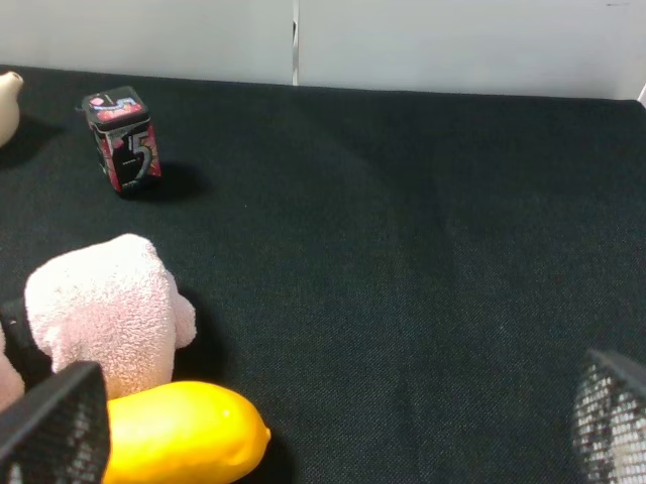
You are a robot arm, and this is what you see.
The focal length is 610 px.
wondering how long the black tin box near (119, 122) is 81 millimetres end to end.
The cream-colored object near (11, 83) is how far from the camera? About 544 millimetres.
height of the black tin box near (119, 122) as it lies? I'd say 78 millimetres.
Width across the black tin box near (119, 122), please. 45 millimetres or so.
